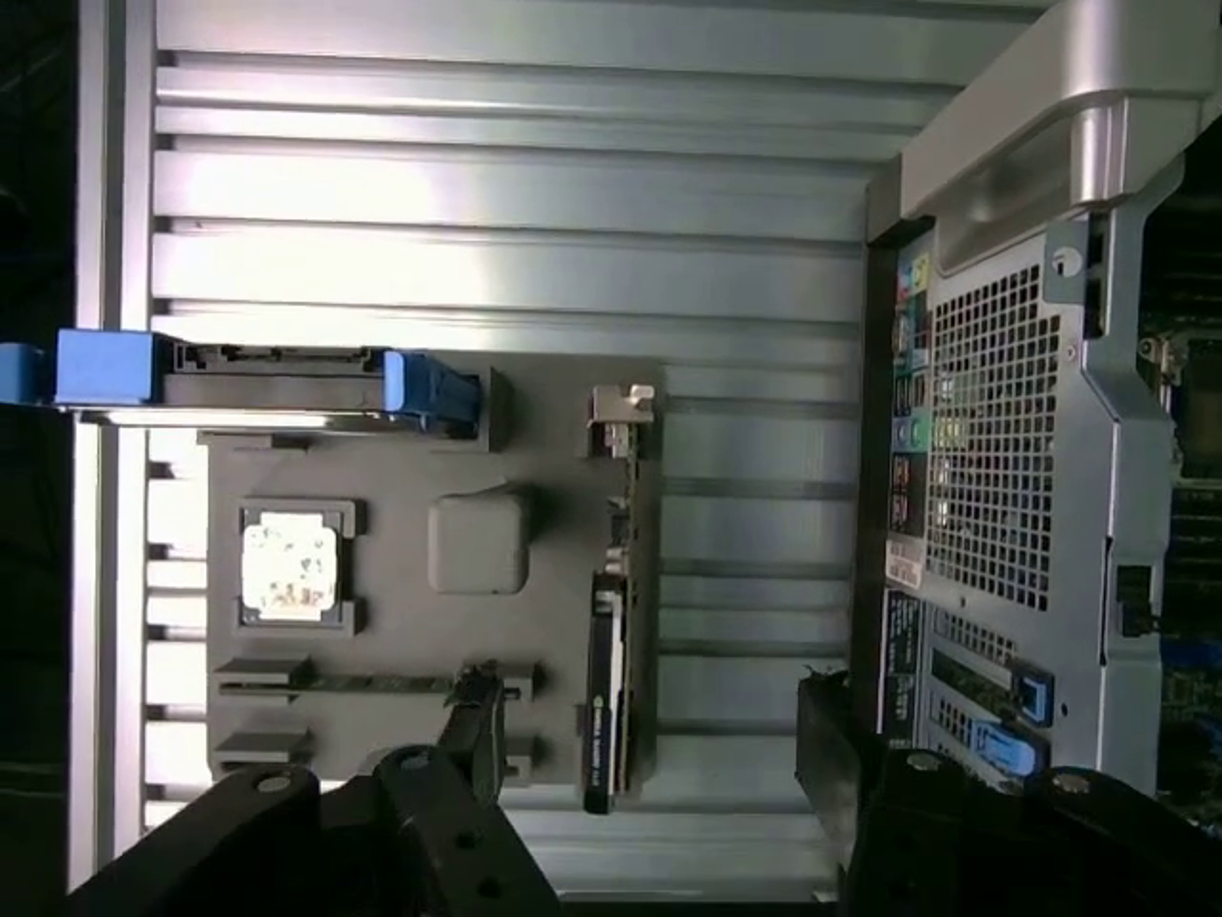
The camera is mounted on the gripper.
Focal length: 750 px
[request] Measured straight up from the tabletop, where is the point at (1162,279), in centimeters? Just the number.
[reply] 1.5
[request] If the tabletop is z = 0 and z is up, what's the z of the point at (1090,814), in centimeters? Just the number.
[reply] 27.6
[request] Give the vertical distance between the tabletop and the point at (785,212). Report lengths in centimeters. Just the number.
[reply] 0.0
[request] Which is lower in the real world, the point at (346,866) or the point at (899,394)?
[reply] point at (899,394)
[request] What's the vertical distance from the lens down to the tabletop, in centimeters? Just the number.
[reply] 36.7
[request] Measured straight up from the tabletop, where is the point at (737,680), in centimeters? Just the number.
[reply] 0.0
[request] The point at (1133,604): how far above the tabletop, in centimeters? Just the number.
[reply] 16.4
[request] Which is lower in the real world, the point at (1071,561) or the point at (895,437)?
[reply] point at (895,437)
